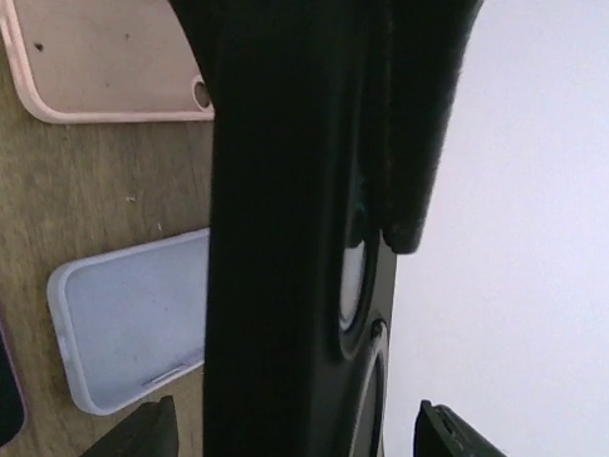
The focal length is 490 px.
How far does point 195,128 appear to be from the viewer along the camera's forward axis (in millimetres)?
308

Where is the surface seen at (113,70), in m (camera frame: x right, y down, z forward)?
(-0.099, -0.081, 0.256)

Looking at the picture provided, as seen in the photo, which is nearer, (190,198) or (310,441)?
(310,441)

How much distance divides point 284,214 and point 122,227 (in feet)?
0.759

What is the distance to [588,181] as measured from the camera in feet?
1.393

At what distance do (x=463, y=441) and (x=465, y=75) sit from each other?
17.79 inches

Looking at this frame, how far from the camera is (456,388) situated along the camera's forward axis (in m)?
0.510

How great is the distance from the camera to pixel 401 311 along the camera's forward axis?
0.533m

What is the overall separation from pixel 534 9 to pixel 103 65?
36.6cm

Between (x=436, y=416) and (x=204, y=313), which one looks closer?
(x=436, y=416)

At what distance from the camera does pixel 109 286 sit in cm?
24.6

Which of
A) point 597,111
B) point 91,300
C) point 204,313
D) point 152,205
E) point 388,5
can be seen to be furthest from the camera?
point 597,111

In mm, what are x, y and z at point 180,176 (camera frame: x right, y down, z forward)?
(-75, -31, 296)

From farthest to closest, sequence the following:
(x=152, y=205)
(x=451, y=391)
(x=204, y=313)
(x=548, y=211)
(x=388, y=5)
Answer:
(x=451, y=391) > (x=548, y=211) > (x=204, y=313) > (x=152, y=205) > (x=388, y=5)

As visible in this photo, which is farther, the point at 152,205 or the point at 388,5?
the point at 152,205

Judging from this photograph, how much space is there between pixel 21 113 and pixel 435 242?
1.287 ft

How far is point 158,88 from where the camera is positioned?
28.1 centimetres

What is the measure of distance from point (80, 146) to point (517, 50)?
37.9 cm

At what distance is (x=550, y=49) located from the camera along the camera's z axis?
1.408 ft

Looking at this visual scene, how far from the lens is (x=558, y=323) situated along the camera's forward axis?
45.1cm

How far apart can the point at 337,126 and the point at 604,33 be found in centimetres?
45.8

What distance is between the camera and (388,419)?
560 mm

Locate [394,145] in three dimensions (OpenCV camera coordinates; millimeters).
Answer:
(11, -10, 58)
